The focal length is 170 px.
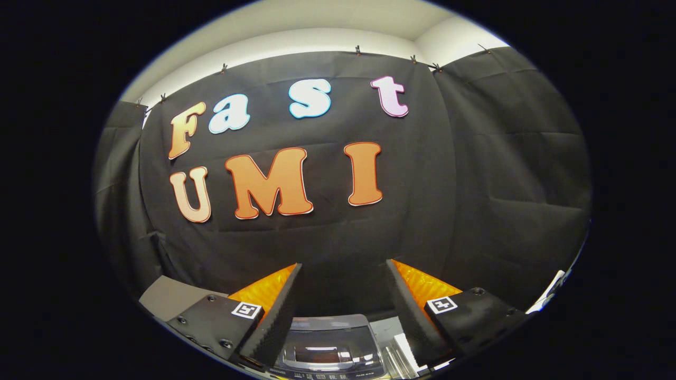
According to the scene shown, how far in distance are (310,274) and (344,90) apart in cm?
110.5

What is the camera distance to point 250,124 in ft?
2.130

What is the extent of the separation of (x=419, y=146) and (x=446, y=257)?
0.905m

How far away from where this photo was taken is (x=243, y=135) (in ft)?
2.132

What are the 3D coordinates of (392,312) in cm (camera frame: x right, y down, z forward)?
(35.7, 98.0, 87.6)

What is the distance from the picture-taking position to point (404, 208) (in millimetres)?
866

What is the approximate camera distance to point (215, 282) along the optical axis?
0.683 meters

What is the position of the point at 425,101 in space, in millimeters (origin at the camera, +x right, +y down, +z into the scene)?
(521, -661, 818)

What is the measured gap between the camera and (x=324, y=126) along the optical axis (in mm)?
729

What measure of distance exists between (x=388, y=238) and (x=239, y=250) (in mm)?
790

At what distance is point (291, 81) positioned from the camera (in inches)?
25.56

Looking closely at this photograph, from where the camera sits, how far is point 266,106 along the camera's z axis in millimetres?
652

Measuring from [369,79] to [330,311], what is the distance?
63.58 inches

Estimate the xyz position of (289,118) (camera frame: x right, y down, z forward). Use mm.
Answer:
(-245, -397, 687)

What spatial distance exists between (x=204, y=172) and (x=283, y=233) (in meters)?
0.531

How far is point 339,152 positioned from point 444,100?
867 millimetres

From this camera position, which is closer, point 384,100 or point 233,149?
point 233,149

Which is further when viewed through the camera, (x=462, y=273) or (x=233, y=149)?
(x=462, y=273)

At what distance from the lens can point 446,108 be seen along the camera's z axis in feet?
2.743

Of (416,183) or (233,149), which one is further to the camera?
(416,183)

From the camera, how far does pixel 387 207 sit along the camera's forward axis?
0.846m
